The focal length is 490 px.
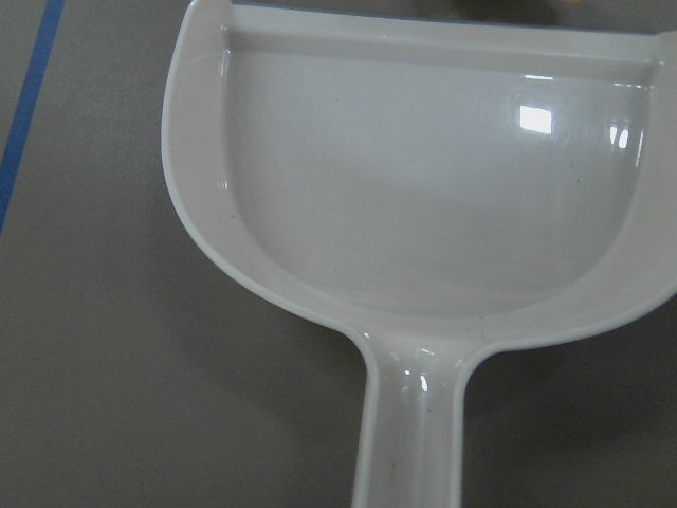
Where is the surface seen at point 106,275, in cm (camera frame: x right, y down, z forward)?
(-11.2, 0.9, 23.6)

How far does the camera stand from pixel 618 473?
0.676 feet

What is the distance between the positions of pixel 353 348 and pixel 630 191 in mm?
148

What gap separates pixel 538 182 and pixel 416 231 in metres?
0.062

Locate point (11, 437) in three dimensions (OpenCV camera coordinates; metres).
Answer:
(-0.150, 0.083, 0.224)

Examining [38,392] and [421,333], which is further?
[38,392]

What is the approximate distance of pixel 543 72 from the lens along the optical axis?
0.241 m

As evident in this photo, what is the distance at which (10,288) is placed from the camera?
0.238 meters

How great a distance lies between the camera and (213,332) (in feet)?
0.747

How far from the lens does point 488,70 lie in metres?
0.243

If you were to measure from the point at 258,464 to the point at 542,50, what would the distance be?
237 millimetres

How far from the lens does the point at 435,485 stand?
150 millimetres

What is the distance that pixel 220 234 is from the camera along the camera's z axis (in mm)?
202

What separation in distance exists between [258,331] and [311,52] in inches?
5.62

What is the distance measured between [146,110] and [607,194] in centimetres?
22.9

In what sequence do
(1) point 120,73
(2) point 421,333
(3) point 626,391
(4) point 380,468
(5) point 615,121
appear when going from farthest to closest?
1. (1) point 120,73
2. (5) point 615,121
3. (3) point 626,391
4. (2) point 421,333
5. (4) point 380,468

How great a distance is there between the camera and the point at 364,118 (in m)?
0.243

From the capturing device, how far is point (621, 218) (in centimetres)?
22.5

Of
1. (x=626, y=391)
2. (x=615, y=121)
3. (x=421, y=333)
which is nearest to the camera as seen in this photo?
(x=421, y=333)

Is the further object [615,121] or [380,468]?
[615,121]

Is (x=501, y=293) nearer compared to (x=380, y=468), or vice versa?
(x=380, y=468)

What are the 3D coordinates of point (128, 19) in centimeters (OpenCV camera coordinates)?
(-11.3, -12.7, 26.3)

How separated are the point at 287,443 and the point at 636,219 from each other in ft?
0.609
